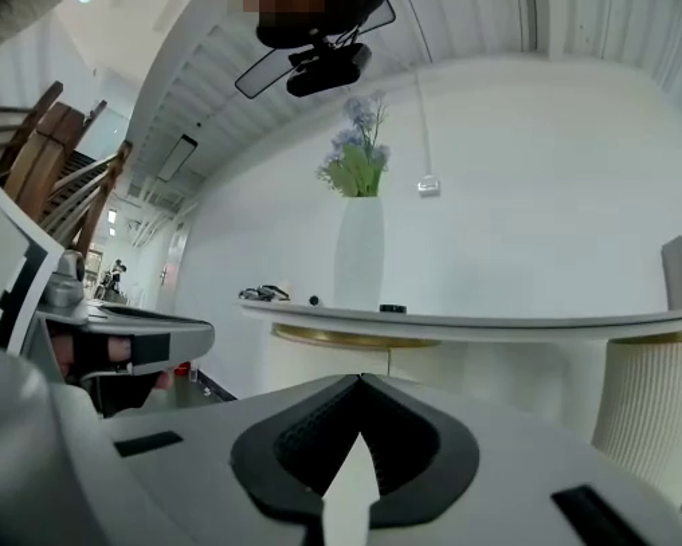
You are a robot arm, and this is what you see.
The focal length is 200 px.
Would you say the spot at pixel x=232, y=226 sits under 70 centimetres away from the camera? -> no
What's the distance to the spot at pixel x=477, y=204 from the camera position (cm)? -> around 70.2 centimetres
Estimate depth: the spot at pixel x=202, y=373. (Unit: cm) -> around 152.4 centimetres
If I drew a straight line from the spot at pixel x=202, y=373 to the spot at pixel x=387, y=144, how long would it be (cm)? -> around 226.8 centimetres
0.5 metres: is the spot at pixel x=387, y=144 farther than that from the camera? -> yes
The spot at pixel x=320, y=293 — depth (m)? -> around 1.018 metres
